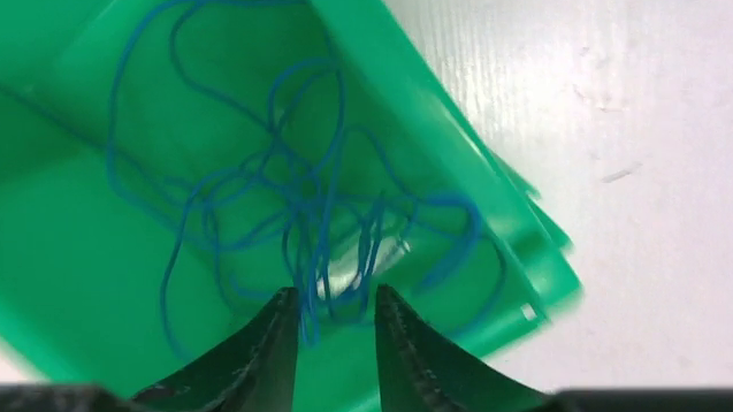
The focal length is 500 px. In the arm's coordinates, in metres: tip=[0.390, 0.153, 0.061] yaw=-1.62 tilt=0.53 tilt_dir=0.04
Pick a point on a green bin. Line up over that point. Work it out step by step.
Green bin: pixel (25, 244)
Spot straight below the gripper: (343, 242)
Gap right in the image ≈ -0.083 m
Gap up in the image ≈ 0.021 m
Image right, in the arm's axes = (cos(yaw), sin(yaw)) = (cos(-1.62), sin(-1.62)) = (-0.049, -0.999)
Image up, in the arm's axes = (-sin(yaw), cos(yaw)) = (0.999, -0.049)
Move = gap right × image right + gap up × image up = -0.083 × (-0.049, -0.999) + 0.021 × (0.999, -0.049) = (0.025, 0.082) m
Goal = tip + move = (0.390, 0.153) + (0.025, 0.082) = (0.415, 0.235) m
Length of the move = √(0.025² + 0.082²) = 0.086 m
Lined up already (within 0.02 m)? 0.086 ≥ 0.02, so no
